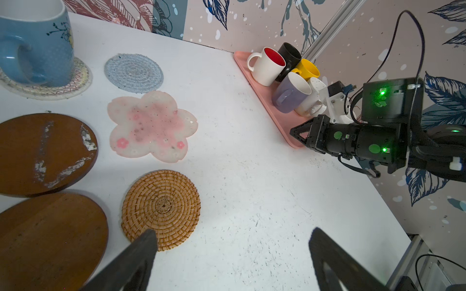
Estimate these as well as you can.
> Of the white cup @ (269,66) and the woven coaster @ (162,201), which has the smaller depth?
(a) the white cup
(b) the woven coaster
(b) the woven coaster
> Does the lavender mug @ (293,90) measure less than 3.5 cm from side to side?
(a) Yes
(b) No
(b) No
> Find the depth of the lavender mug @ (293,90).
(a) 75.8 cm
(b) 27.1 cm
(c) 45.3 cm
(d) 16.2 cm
(c) 45.3 cm
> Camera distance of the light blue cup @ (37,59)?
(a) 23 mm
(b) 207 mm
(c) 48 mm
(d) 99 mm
(b) 207 mm
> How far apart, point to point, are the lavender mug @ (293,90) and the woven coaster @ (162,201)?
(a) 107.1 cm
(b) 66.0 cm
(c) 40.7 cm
(c) 40.7 cm
